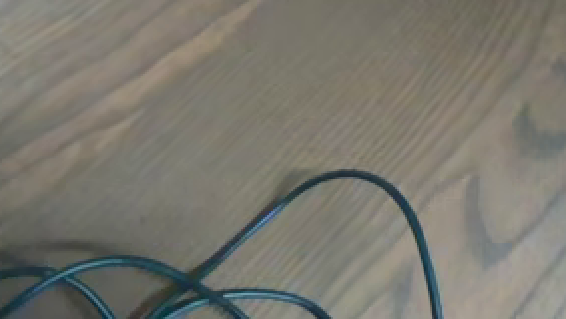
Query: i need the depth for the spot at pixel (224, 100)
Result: 0.410m.
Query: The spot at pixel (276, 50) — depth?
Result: 0.438m.
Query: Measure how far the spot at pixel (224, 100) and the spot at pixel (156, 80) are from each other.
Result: 0.045m.
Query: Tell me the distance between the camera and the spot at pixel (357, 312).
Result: 0.358m.
